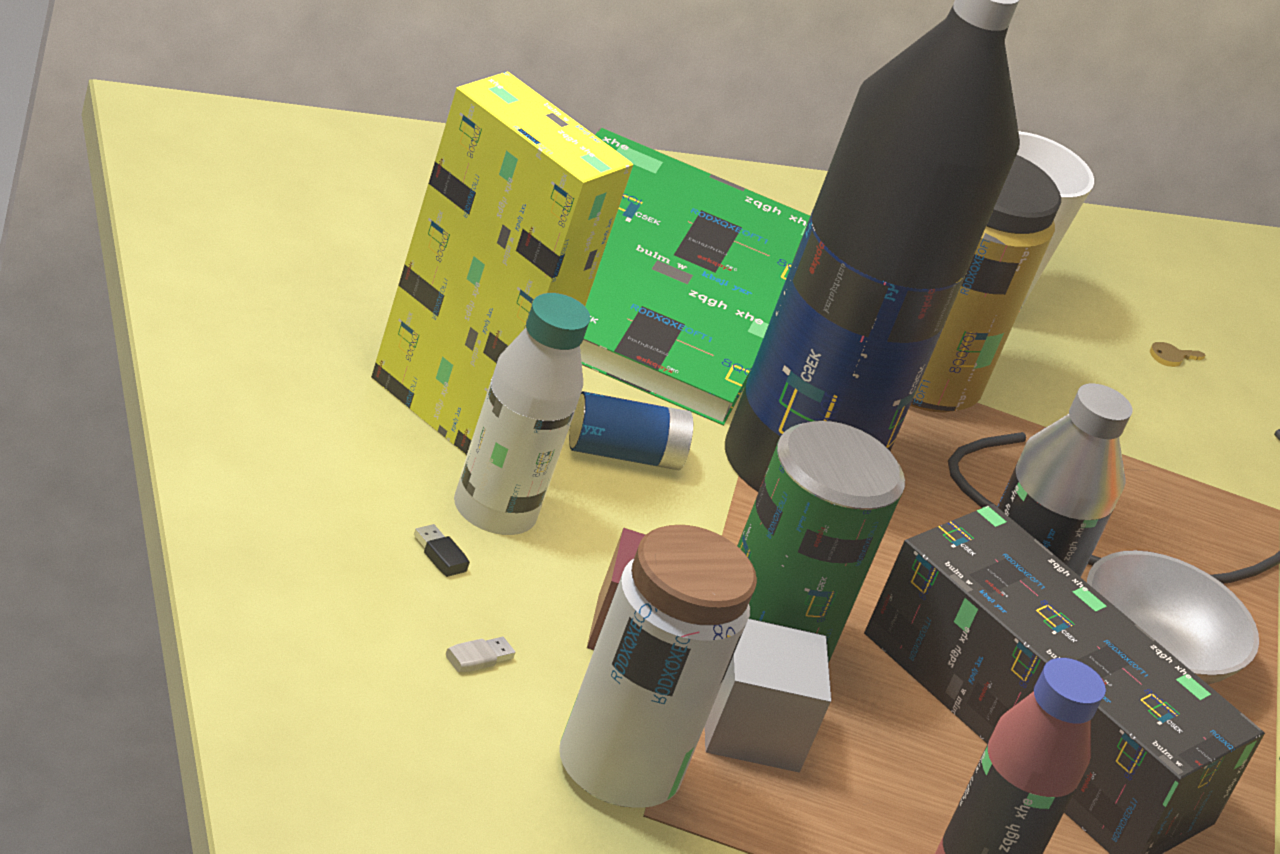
- Find the distance between point (553, 80) and the camera. I need it in m. No need to be exact. Leave out the unit.
= 2.0
- How far does the camera sit from the can at pixel (819, 526), in m? No need to be exact. Leave out the unit.
= 1.5
- I want to know how far point (428, 166) is from the camera. I need it in m. No need to be exact. Leave out the unit.
= 1.8
- Is the key at pixel (1173, 354) at a shallower depth than the USB stick at pixel (442, 550)?
= No
- Let me know the depth of point (649, 157). I need it in m. No need to be exact. Leave out the unit.
= 1.9
- Quick one: point (342, 689) or point (306, 283), which is farther out from the camera?
= point (306, 283)
